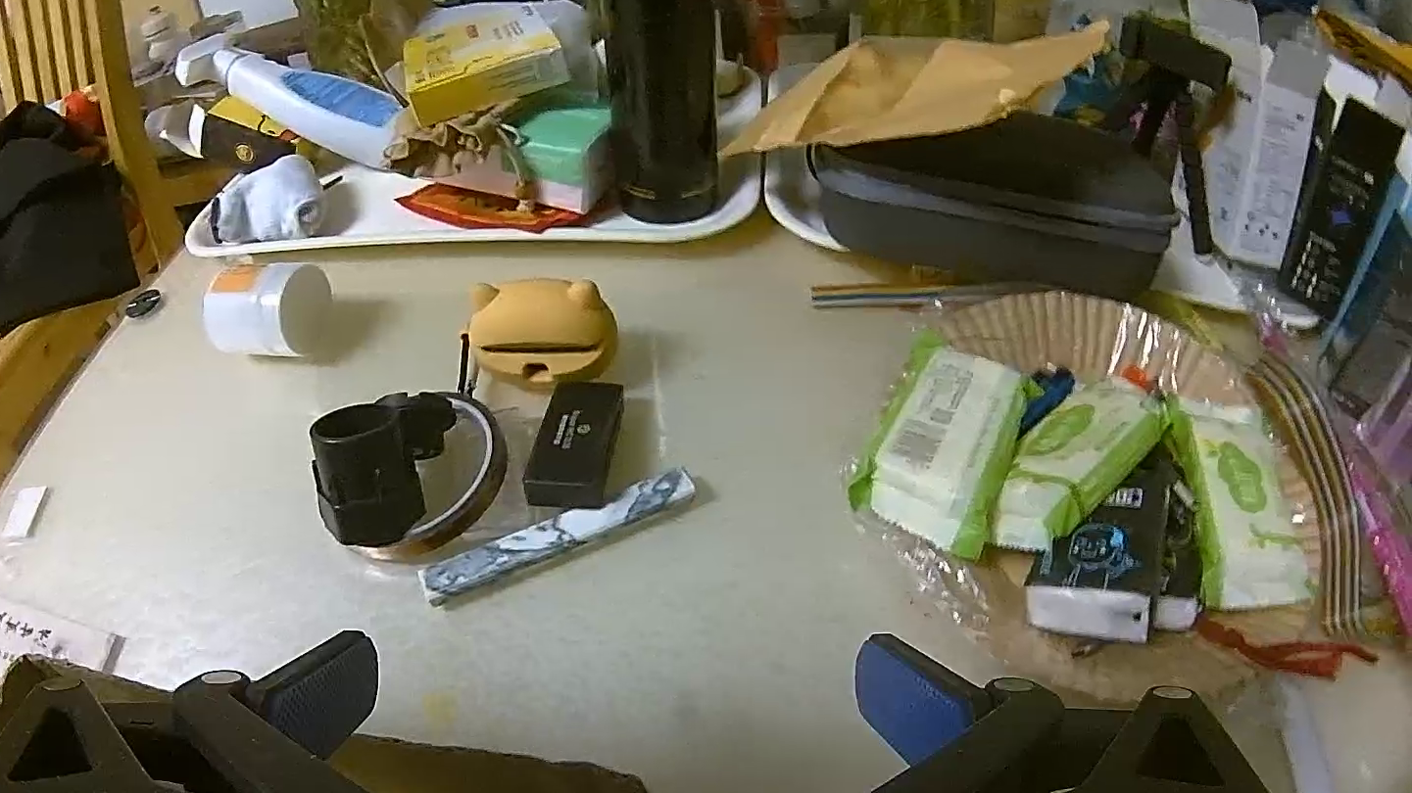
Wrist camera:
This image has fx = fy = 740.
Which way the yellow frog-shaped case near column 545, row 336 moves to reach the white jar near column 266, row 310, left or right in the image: left.
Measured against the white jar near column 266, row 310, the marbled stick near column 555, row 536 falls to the right in the image.
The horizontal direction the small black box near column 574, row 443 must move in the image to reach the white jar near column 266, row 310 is left.
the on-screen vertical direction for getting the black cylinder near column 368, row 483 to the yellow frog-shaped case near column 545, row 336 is up
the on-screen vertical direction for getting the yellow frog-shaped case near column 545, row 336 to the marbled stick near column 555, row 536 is down
